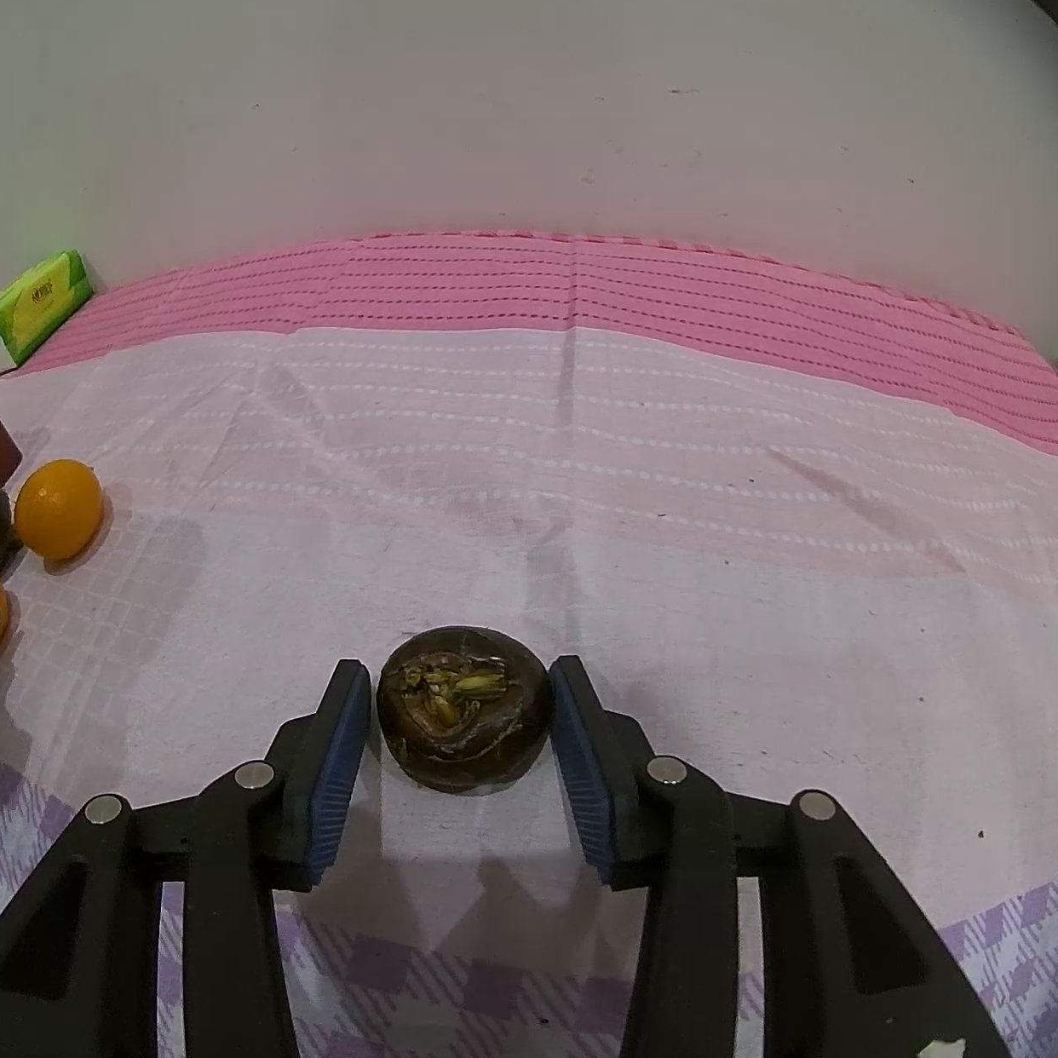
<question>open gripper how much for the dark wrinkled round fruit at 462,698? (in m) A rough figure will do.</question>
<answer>My estimate is 0.04 meters.</answer>
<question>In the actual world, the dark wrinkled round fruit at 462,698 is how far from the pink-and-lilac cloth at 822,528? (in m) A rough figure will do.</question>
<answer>I get 0.14 meters.</answer>
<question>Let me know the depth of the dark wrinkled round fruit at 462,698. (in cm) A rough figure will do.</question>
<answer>It's roughly 10 centimeters from the lens.</answer>
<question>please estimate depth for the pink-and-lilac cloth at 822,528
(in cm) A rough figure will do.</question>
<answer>15 centimeters.</answer>
